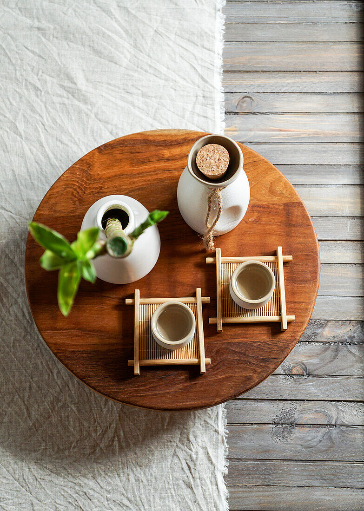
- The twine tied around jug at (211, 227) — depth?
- 0.704 m
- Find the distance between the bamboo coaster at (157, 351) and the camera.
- 0.710 m
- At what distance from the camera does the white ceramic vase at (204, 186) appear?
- 0.653 m
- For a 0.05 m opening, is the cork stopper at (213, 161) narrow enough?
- yes
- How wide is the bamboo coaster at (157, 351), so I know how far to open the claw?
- 0.131 m
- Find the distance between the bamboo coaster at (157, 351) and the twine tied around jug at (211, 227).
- 0.172 m
